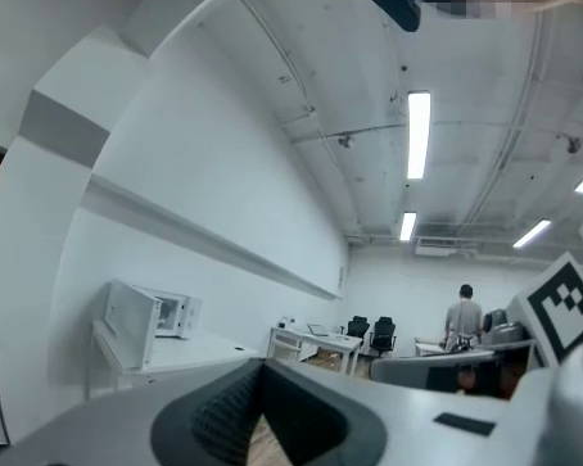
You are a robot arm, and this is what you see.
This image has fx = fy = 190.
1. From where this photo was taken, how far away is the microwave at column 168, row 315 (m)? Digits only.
0.884
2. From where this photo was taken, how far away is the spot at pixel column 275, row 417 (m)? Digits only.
0.073
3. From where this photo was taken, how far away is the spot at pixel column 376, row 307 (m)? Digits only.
4.428
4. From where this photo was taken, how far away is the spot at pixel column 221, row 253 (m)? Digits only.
1.565
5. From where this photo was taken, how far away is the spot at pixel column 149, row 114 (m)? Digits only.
0.881
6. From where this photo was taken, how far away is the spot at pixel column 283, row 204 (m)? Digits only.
2.191
